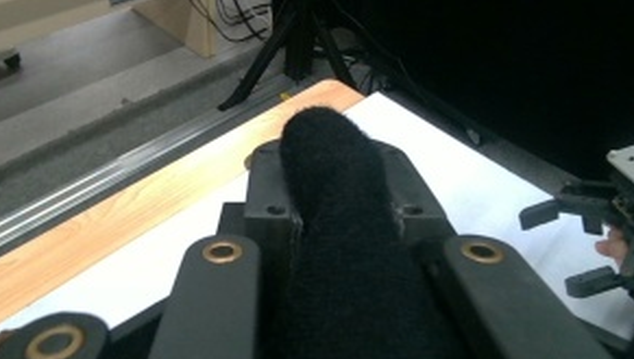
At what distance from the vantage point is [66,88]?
1665mm

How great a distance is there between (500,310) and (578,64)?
1.06 m

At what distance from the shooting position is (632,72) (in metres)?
0.92

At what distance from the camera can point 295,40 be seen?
1719 mm

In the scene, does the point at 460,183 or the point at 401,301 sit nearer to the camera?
the point at 401,301

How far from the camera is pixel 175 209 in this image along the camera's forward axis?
2.027ft

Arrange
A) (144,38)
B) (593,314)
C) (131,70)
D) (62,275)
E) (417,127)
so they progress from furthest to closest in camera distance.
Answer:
(144,38), (131,70), (417,127), (593,314), (62,275)

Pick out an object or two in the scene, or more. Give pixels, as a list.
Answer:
- cloth [338, 260]

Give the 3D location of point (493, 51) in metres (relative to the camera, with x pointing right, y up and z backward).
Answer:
(0.388, 0.286, -1.064)

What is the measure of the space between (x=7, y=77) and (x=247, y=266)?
202.0cm

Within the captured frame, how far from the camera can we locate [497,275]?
0.233 feet

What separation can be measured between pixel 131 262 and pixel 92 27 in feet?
5.88

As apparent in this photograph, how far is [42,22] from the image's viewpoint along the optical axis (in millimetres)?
1319

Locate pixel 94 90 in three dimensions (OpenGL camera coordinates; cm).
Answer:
(-82.7, 33.1, -167.7)

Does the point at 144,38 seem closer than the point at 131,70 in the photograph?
No

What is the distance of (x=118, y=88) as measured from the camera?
1.70 meters

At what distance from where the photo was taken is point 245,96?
1696mm

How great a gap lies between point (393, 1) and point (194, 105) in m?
0.84
